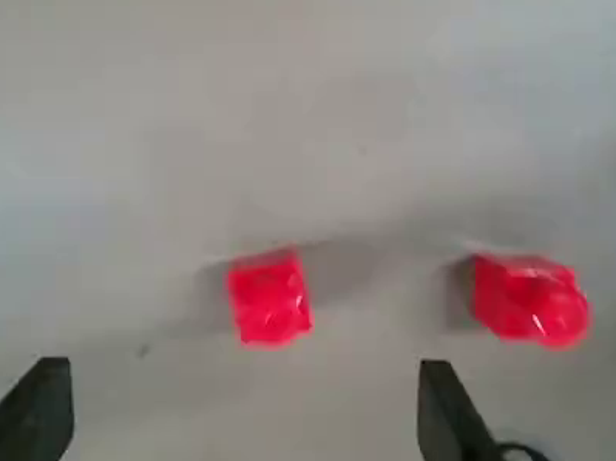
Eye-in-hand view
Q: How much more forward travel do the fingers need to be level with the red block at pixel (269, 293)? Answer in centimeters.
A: 10.9 cm
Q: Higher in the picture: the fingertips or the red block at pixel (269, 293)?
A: The red block at pixel (269, 293)
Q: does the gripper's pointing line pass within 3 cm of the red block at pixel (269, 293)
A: Yes
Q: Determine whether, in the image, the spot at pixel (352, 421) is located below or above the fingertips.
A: Below
